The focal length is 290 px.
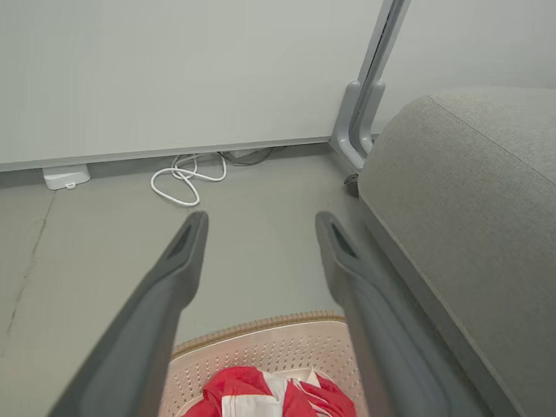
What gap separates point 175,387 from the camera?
328mm

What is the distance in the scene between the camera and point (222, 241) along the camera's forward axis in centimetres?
60.5

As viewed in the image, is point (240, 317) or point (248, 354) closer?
point (248, 354)

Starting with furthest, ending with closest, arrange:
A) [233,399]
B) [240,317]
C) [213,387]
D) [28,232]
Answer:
1. [28,232]
2. [240,317]
3. [213,387]
4. [233,399]

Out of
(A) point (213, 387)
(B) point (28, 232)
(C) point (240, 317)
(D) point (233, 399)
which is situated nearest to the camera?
(D) point (233, 399)

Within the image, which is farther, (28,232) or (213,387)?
(28,232)

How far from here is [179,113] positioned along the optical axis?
0.621 metres

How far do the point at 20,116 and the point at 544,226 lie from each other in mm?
840

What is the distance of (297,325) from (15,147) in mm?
661

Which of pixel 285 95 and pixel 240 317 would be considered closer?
pixel 240 317

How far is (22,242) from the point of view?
532 mm

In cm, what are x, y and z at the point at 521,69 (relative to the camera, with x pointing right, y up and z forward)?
(76.9, 43.9, 86.0)

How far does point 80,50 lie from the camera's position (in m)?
0.475

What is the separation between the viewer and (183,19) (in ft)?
1.629

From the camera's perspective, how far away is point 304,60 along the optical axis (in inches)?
24.81

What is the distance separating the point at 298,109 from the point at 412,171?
367mm

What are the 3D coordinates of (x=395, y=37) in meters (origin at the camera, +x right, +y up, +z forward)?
(0.280, 0.407, 0.658)

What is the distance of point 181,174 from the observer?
0.726 meters

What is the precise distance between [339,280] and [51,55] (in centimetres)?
63.6

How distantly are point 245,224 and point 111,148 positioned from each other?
35.0 centimetres

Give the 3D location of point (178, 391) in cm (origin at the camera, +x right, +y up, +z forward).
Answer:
(-12.0, -22.1, 33.8)

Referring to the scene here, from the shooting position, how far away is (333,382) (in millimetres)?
414

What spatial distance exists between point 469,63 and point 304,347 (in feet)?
2.896
